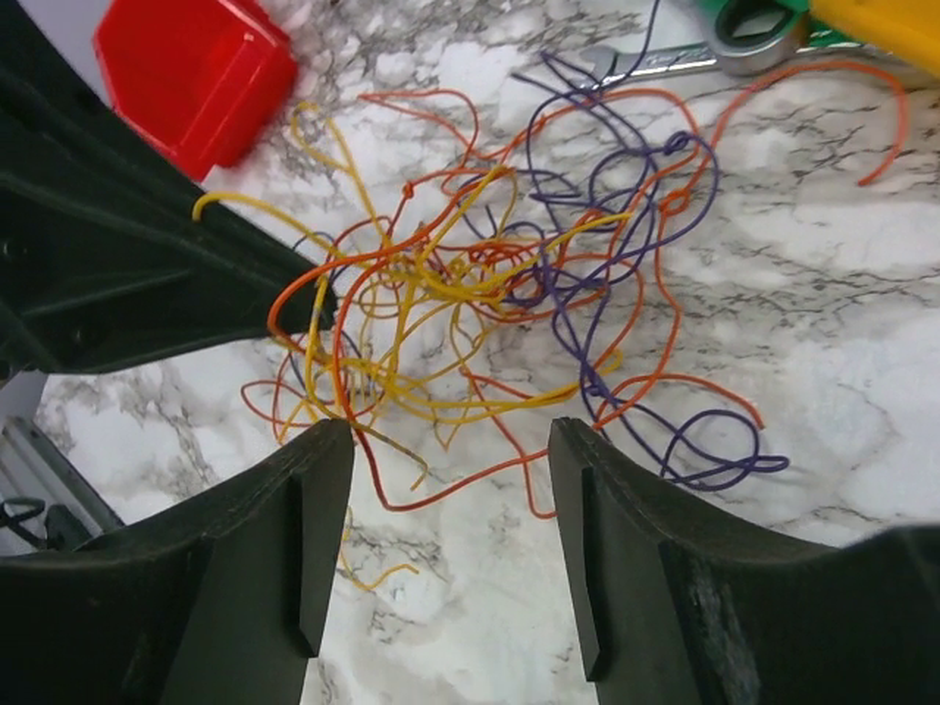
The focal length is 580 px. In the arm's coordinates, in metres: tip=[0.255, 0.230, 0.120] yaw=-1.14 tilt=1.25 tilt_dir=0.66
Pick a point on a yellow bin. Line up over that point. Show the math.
Yellow bin: at (902, 28)
Where the gripper would land: (610, 467)
Gap right in the picture: about 0.118 m
Gap up in the picture: about 0.113 m
Picture right, in the arm's axes = (cos(yaw), sin(yaw)) = (cos(-1.14), sin(-1.14)) = (0.418, -0.909)
Picture up, in the arm's axes = (-sin(yaw), cos(yaw)) = (0.909, 0.418)
Move = gap right * picture right + gap up * picture up = 0.118 * (0.418, -0.909) + 0.113 * (0.909, 0.418) = (0.152, -0.060) m
Goal = tip + move = (0.255, 0.230) + (0.152, -0.060) = (0.407, 0.170) m
Length of the move = sqrt(0.152^2 + (-0.060)^2) = 0.163 m
Lined up to begin with (within 0.02 m)? 0.163 >= 0.02, so no
